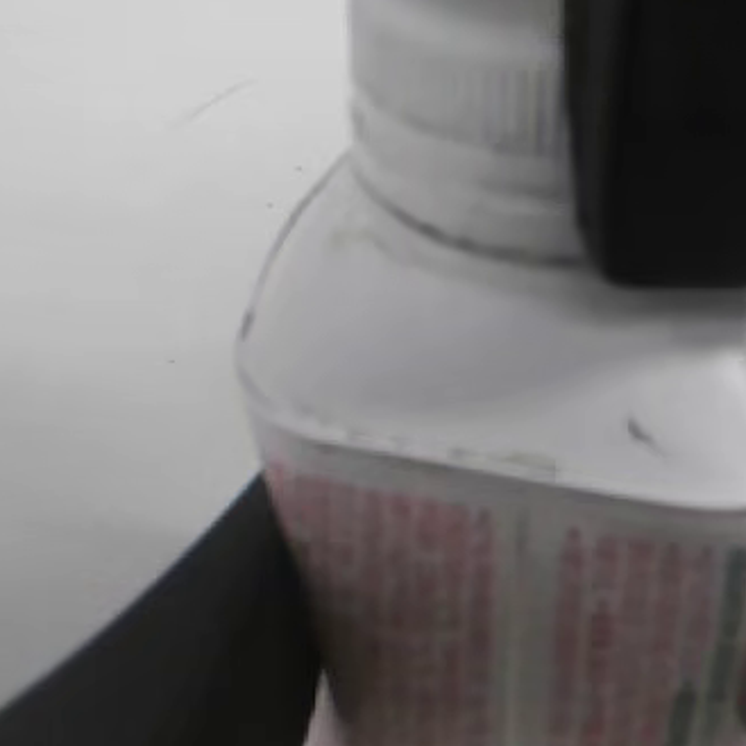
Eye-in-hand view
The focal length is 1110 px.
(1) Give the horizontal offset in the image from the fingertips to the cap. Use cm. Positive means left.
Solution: 0.8
